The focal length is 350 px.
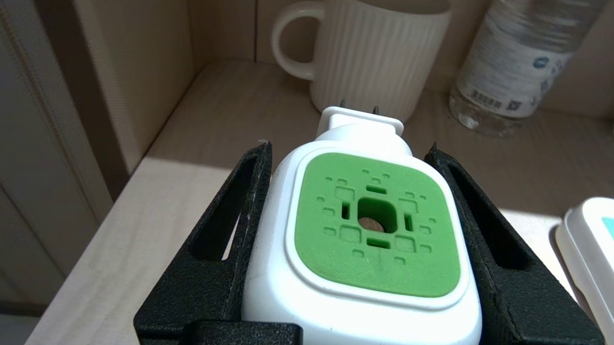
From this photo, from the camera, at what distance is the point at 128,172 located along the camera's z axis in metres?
0.20

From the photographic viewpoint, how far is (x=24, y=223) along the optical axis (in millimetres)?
606

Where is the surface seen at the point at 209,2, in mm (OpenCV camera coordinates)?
(-76, -133, 277)

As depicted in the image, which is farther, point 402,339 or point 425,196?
point 425,196

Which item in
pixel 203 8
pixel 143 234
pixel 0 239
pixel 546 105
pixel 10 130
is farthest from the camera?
pixel 0 239

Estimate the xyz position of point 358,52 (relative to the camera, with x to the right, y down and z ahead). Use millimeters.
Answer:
(34, -79, 229)

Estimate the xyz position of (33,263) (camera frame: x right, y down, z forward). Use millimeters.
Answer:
(-536, 178, 707)

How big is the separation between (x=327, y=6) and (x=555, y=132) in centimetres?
23.3

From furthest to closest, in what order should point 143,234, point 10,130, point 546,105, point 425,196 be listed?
point 10,130 → point 546,105 → point 143,234 → point 425,196

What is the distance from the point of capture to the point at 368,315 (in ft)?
0.21

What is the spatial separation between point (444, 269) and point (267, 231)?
0.04 m

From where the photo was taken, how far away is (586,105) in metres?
0.33

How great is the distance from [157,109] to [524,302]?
221 millimetres

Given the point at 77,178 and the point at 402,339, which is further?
the point at 77,178

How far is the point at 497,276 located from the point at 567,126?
319 millimetres

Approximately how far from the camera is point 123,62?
0.18 metres

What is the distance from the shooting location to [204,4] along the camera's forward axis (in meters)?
0.27

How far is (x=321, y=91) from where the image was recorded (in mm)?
263

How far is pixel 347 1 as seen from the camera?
214 millimetres

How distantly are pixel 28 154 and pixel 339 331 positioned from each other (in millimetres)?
559

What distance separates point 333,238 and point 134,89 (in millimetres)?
169

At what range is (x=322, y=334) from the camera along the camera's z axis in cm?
6.4
